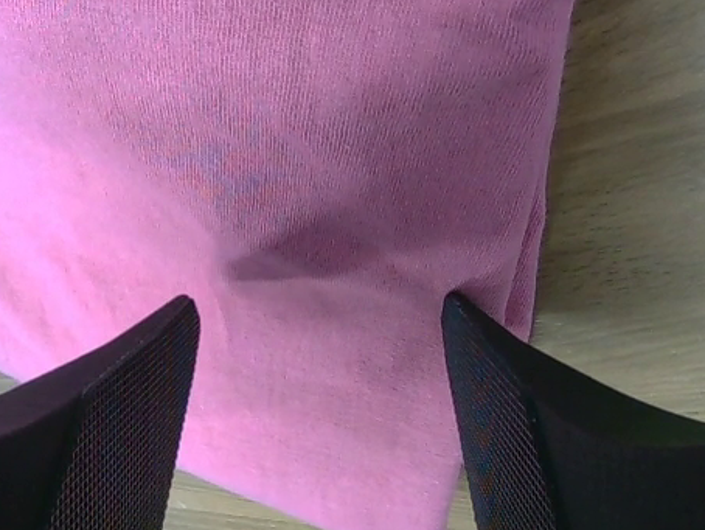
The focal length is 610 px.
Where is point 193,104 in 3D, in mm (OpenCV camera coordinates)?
(-32, -33, 122)

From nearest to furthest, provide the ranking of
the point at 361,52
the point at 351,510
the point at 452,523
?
the point at 361,52, the point at 351,510, the point at 452,523

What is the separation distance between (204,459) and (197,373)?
3.3 cm

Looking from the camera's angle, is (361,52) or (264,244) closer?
(361,52)

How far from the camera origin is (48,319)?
19.7 cm

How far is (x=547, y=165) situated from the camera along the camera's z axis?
0.12 meters

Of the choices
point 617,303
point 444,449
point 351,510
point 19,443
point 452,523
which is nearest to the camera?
point 19,443

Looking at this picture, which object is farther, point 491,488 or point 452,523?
point 452,523

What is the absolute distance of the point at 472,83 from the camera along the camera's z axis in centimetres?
10.5

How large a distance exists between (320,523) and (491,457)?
0.10 meters

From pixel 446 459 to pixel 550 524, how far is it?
86mm

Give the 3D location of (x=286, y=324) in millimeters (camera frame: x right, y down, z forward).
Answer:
(-17, 15, 160)

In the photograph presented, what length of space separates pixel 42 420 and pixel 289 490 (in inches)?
4.80

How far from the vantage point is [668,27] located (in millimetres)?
103

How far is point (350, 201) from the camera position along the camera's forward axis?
4.94 inches

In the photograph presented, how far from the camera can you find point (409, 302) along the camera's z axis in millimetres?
143

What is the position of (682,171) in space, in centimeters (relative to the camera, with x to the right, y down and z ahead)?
(6.3, -1.8, 11.6)

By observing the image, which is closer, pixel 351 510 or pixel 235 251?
pixel 235 251

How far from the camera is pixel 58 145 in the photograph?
15.0 cm

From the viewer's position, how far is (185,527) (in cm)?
31.9

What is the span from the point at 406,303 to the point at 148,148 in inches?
2.70

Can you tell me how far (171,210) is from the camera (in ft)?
0.48
